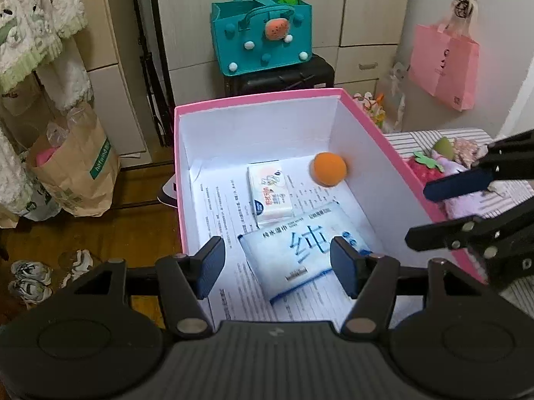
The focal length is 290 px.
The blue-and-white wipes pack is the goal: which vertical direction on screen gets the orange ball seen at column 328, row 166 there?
down

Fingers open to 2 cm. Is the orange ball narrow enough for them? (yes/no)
No.

